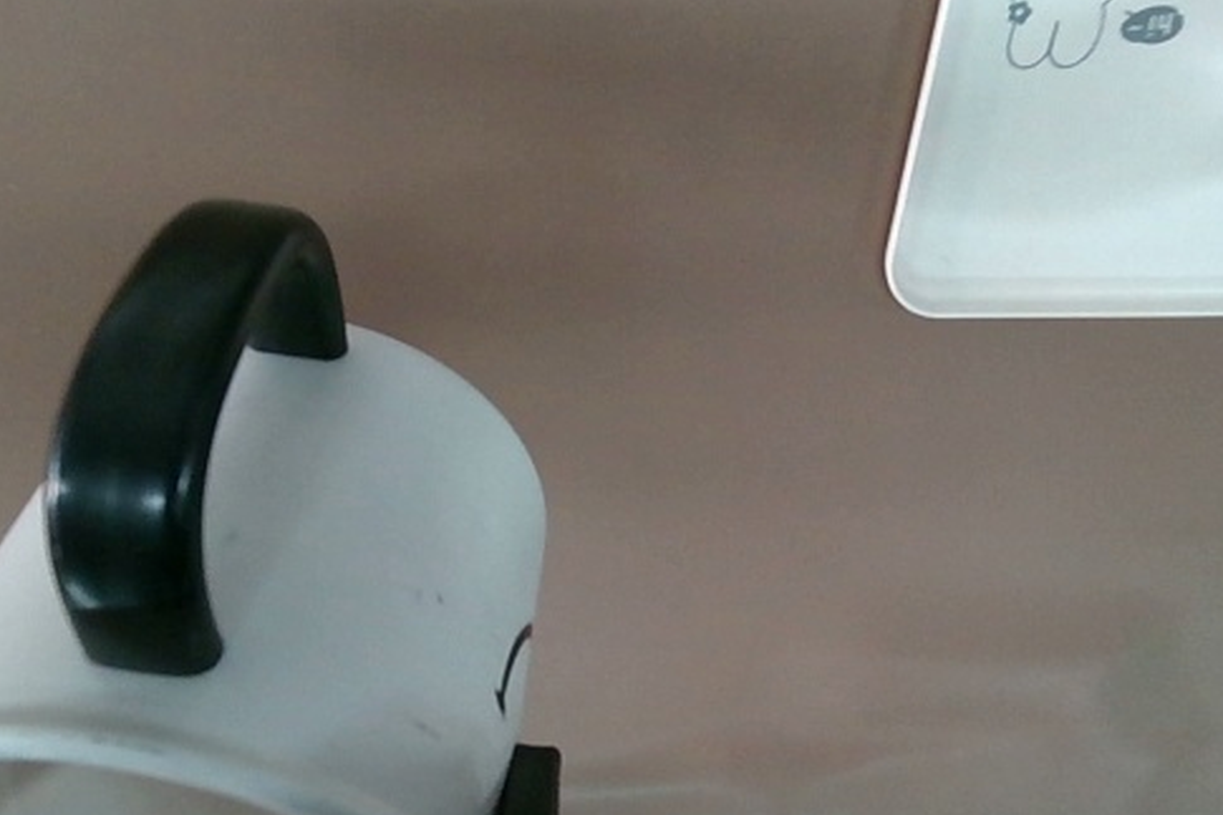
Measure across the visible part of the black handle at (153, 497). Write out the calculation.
Real span ≈ 5.6 cm
Opposite edges: (88, 656), (273, 208)
Span in pixels = √((273 - 88)² + (656 - 208)²) = 485 px
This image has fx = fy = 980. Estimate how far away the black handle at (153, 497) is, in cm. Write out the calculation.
Depth = focal length × real span / span in pixels = 980 × 5.6 / 485 = 11.3 cm
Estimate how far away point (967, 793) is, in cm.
74.4
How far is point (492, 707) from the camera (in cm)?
14.1
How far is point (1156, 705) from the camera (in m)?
0.699
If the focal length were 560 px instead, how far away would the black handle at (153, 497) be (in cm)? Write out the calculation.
Depth = focal length × real span / span in pixels = 560 × 5.6 / 485 = 6.5 cm
